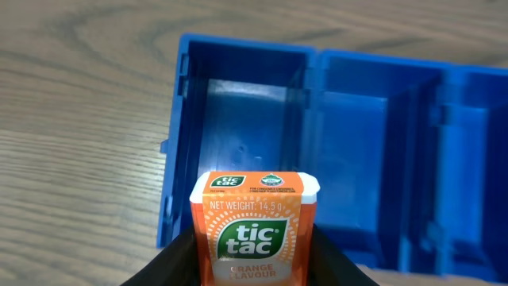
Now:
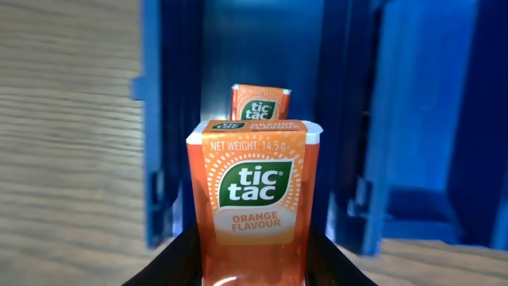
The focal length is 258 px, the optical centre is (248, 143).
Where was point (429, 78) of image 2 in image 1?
[359, 148]
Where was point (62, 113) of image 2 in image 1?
[100, 158]
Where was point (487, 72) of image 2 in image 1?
[392, 147]
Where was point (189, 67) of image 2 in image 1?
[194, 134]
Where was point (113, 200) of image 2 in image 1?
[126, 226]
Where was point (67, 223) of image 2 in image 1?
[88, 243]
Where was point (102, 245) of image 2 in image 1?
[112, 262]
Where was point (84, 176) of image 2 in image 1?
[107, 206]
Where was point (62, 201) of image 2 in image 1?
[87, 224]
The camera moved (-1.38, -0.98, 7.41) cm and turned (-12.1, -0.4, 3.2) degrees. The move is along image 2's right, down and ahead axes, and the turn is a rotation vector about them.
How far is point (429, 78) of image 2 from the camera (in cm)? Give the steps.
Same point in image 1: (359, 148)
Lens distortion: small
With the camera's turn undone = (359, 148) rotated by (12.1, 0.4, -3.2) degrees = (362, 86)
Shift in x = 362 - 429 = -67 px
Pixels from centre = 362 - 248 = 114 px
Depth = (focal length * move right - pixels from centre * move ahead) / shift = (258 * (-1.38) - 114 * 7.41) / (-67) = (-356.04 - 844.74) / (-67) = -1200.78 / (-67) = 17.9 cm
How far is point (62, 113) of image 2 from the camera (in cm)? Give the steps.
Same point in image 1: (100, 158)
Lens distortion: small
With the camera's turn undone = (100, 158) rotated by (12.1, 0.4, -3.2) degrees = (101, 112)
Shift in x = 101 - 62 = 39 px
Pixels from centre = 101 - 248 = -147 px
Depth = (focal length * move right - pixels from centre * move ahead) / shift = (258 * (-1.38) - (-147) * 7.41) / 39 = (-356.04 - (-1089.27)) / 39 = 733.23 / 39 = 18.8 cm
